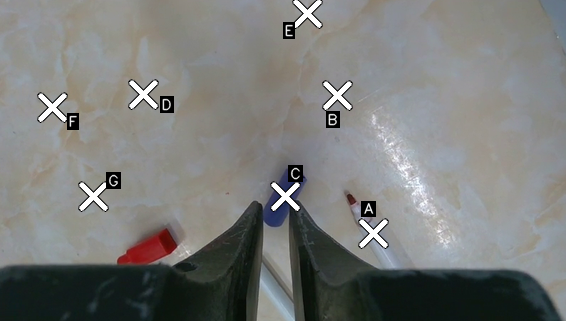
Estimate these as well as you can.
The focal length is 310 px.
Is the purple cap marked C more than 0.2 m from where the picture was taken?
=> no
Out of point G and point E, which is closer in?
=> point E
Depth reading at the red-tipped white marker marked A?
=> 0.159 m
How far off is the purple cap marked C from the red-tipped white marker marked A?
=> 0.050 m
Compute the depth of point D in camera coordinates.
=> 0.168 m
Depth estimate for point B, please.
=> 0.155 m
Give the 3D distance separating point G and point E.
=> 0.159 m
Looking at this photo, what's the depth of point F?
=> 0.176 m
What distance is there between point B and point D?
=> 0.104 m
